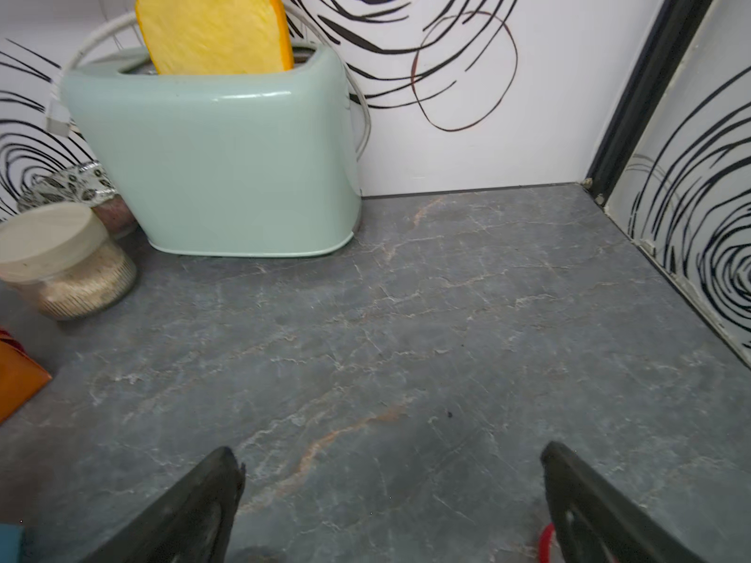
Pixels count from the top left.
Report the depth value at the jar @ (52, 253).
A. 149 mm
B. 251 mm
B. 251 mm
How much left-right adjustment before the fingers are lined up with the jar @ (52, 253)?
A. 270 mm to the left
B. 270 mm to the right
A. 270 mm to the left
